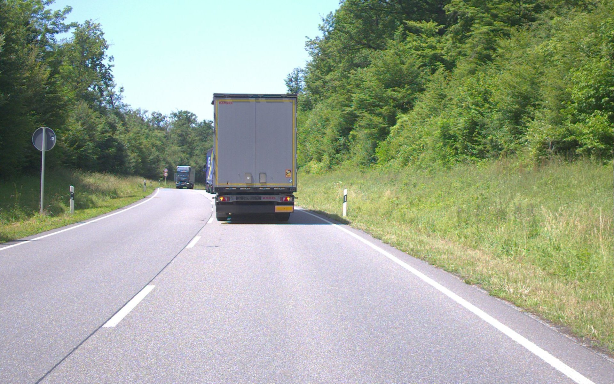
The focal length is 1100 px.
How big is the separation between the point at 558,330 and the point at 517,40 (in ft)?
143

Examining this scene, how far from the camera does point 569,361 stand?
909 centimetres

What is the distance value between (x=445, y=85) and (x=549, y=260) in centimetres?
4937

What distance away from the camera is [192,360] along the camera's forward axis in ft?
29.1

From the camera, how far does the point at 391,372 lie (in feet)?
27.5

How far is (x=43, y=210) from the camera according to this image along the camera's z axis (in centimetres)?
3923

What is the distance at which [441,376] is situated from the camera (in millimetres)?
8337

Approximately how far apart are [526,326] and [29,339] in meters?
4.89

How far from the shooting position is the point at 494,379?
321 inches

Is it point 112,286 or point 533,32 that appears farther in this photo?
point 533,32

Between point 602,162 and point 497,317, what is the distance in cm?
2022

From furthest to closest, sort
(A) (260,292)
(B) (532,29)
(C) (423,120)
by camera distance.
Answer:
(C) (423,120)
(B) (532,29)
(A) (260,292)

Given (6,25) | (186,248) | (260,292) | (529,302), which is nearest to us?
(529,302)

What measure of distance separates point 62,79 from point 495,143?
31407mm

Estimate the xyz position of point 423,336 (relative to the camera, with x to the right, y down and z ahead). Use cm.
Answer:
(112, 139, 1030)

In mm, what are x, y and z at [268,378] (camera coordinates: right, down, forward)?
(-272, 1416, 8204)

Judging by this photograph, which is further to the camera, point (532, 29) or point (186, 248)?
point (532, 29)

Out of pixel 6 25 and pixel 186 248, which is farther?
pixel 6 25

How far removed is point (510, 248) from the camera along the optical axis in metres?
21.2

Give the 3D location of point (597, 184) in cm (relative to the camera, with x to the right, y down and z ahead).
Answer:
(762, -10, 2857)

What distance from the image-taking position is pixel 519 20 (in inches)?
2266

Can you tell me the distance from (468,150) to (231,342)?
44.7 m

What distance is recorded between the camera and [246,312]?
12.0 metres
